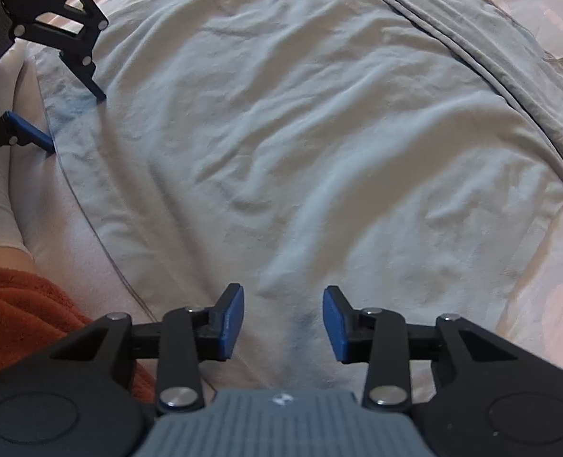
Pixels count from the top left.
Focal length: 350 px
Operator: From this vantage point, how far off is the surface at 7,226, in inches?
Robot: 7.8 in
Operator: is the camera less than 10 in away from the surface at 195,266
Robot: yes
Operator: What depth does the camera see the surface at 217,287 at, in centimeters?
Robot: 21.0 cm
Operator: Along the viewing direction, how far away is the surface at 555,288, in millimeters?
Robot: 223 mm
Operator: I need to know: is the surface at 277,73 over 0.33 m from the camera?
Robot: no
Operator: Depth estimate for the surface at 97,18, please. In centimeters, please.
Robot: 19.2 cm
